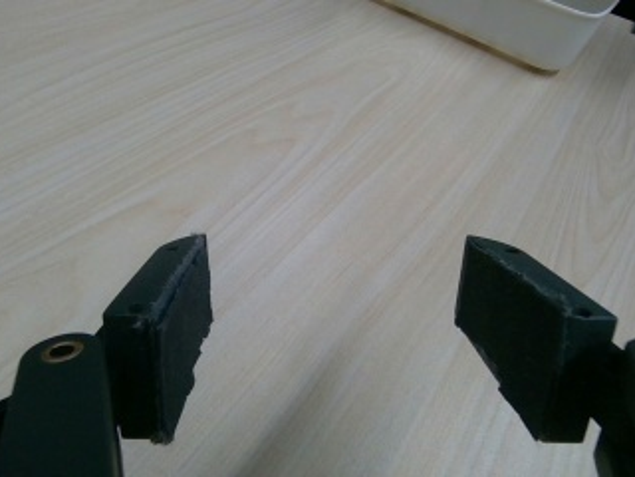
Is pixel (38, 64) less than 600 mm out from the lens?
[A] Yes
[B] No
A
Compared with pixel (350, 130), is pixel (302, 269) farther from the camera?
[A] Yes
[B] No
B
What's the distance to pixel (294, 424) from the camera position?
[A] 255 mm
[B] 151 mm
B
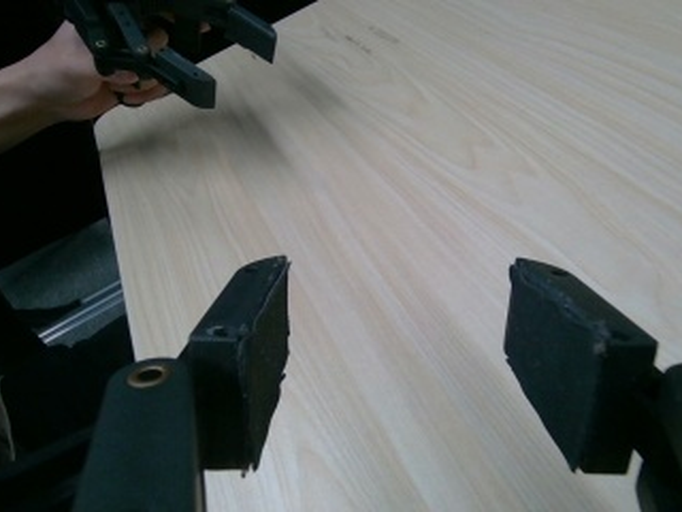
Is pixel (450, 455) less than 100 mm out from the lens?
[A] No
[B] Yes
A
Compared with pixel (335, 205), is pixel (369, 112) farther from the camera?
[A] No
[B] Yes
B
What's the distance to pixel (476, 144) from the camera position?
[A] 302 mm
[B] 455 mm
A
